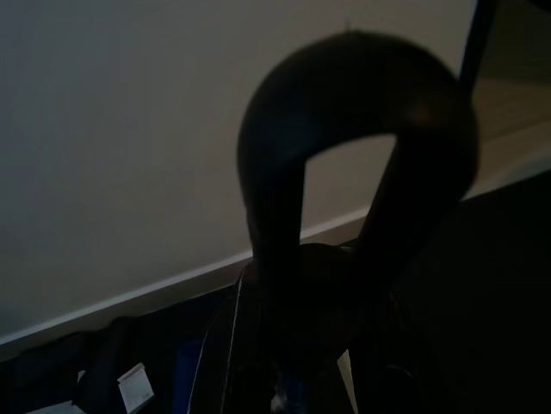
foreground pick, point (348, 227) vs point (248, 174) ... point (248, 174)
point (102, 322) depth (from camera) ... 81.4 centimeters
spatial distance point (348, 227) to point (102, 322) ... 61.6 centimeters
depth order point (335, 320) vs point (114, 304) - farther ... point (114, 304)
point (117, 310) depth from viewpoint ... 79.3 centimeters
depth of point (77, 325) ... 80.0 centimeters
